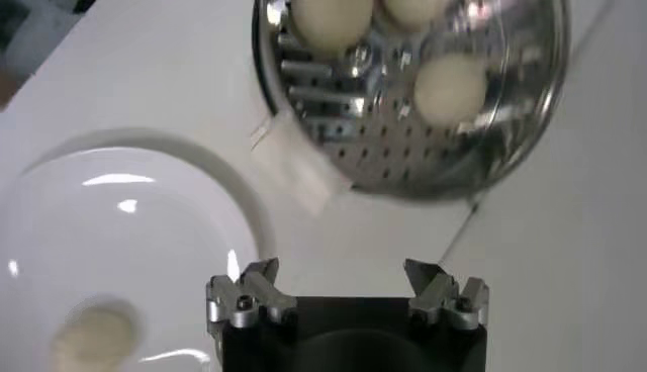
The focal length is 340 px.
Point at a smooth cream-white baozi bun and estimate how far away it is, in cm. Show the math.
Pixel: (331, 21)
Edge pixels: (296, 26), (369, 26)
Size in pixels = 369 − 296 = 73 px
Physical size ≈ 6.6 cm
Distance from the camera = focal length × physical size / size in pixels = 340 × 6.6 / 73 = 30.7 cm
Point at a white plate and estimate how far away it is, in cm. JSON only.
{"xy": [124, 227], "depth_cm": 41.5}
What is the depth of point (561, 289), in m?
0.623
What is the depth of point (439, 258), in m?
0.548
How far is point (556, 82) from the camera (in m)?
0.321
